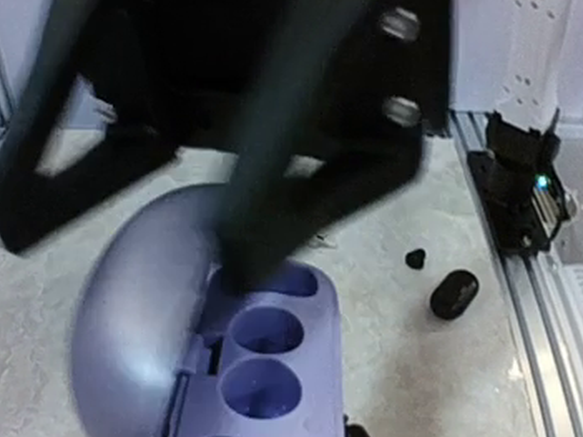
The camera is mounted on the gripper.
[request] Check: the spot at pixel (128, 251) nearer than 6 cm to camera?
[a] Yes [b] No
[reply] b
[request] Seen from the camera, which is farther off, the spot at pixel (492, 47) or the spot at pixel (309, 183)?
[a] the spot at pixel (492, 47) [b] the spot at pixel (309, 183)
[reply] a
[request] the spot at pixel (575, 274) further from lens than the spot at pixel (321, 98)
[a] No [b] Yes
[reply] b
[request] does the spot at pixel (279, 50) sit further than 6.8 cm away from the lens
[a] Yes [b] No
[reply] a
